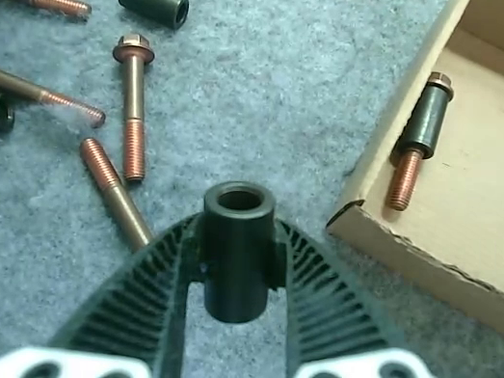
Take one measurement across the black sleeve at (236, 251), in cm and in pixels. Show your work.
Real size ≈ 1.9 cm
Opposite edges: (202, 255), (275, 248)
Apparent size = √((275 − 202)² + (255 − 248)²) = 73 px
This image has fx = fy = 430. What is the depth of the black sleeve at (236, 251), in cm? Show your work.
Distance from the camera = focal length × real size ÷ apparent size = 430 × 1.9 ÷ 73 = 11.2 cm
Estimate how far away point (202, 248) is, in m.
0.12
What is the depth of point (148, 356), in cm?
7.6
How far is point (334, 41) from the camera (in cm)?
24.8
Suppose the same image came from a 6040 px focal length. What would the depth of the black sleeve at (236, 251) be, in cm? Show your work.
Distance from the camera = focal length × real size ÷ apparent size = 6040 × 1.9 ÷ 73 = 157.2 cm
